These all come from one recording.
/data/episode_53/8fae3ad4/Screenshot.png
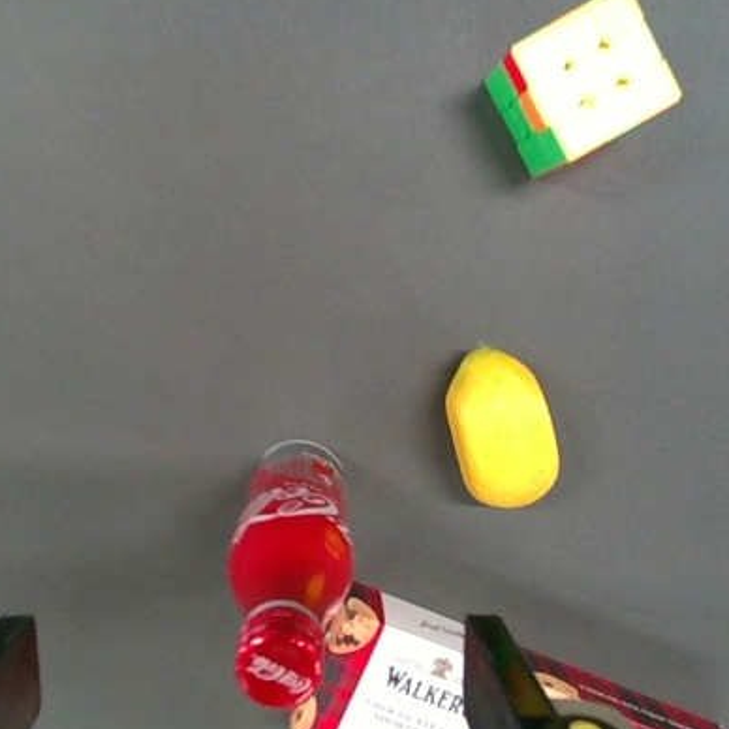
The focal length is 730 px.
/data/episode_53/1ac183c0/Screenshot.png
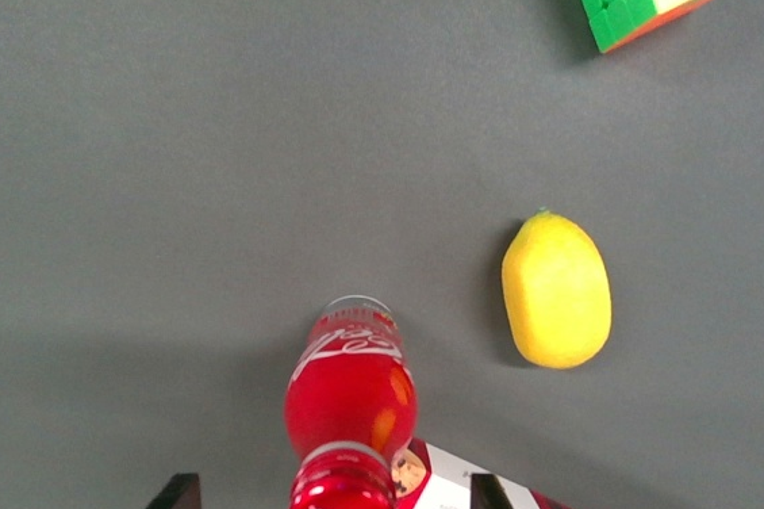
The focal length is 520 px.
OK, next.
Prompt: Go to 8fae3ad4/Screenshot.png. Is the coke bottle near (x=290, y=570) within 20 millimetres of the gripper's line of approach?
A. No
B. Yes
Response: A. No

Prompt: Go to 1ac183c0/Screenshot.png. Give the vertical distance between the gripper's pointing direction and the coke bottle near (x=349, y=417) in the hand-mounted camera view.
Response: 15 millimetres up

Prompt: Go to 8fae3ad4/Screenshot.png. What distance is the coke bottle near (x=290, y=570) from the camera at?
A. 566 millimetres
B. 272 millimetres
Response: B. 272 millimetres

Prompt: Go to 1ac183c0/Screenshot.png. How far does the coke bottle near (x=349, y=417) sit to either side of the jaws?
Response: 6 millimetres to the right

